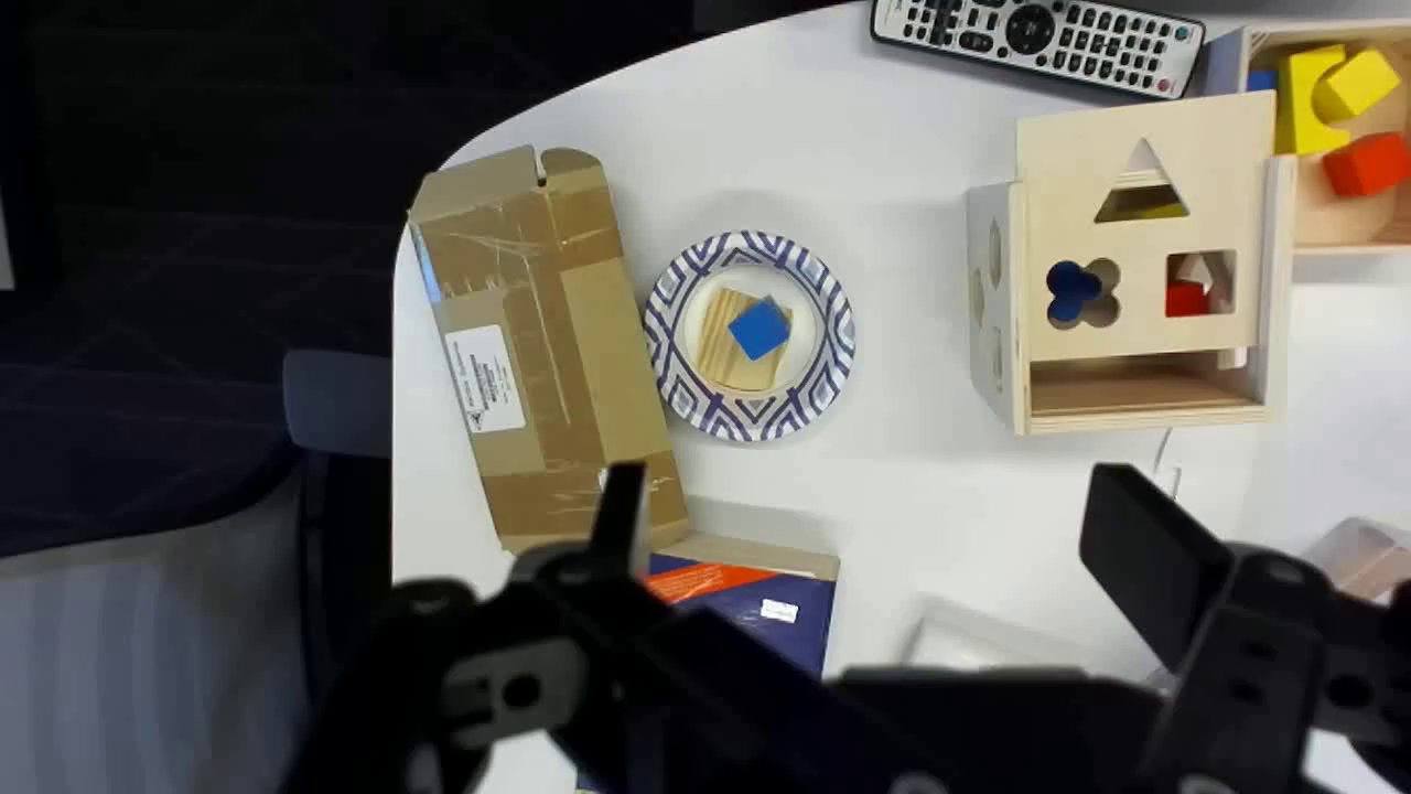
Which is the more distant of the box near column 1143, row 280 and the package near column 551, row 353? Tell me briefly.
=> I'd go with the package.
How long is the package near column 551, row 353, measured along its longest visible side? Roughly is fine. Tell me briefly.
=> It's 262 mm long.
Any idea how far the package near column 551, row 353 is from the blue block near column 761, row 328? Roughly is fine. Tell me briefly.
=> About 145 mm.
